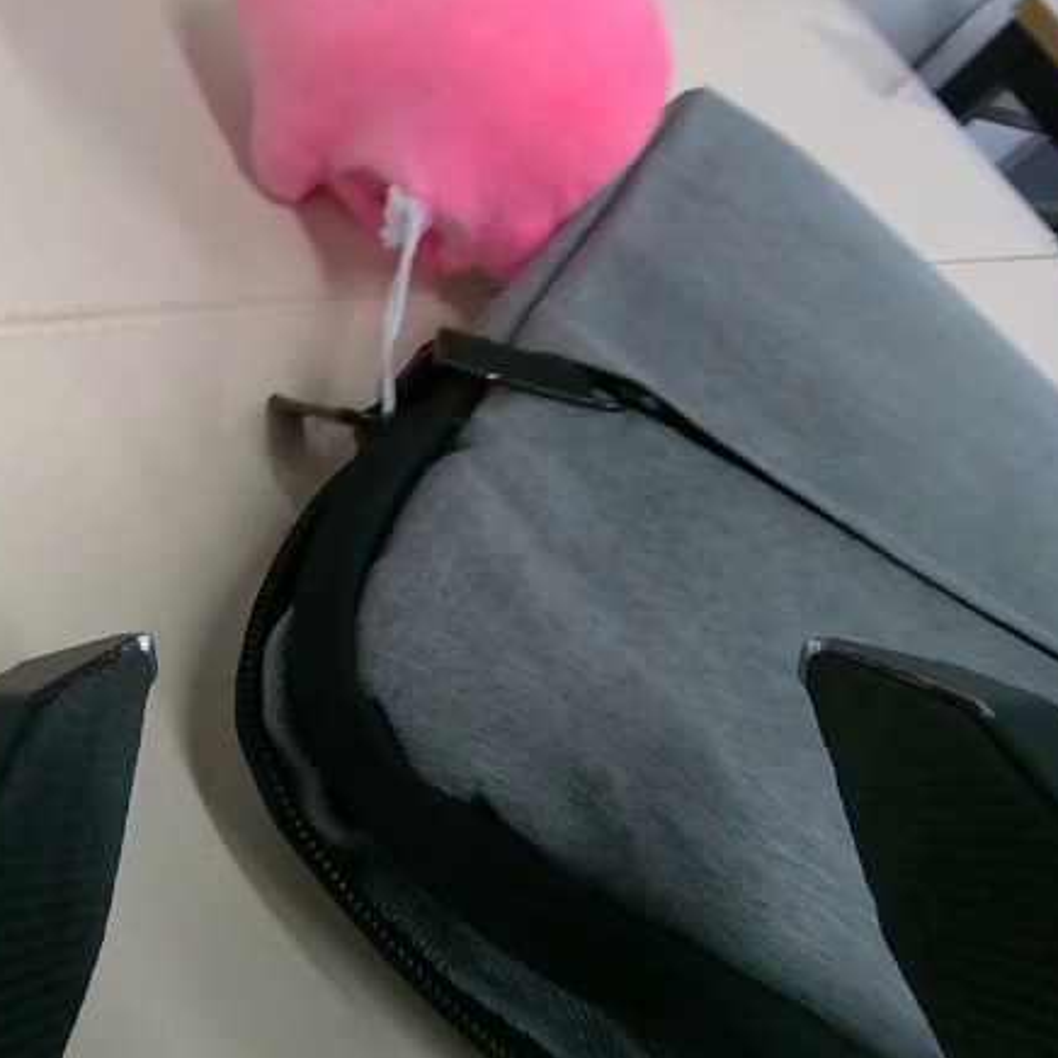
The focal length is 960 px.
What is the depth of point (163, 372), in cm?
16.8
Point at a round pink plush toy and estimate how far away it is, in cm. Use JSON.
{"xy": [493, 105], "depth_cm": 18.0}
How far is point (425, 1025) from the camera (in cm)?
12.2
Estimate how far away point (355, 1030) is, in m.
0.12
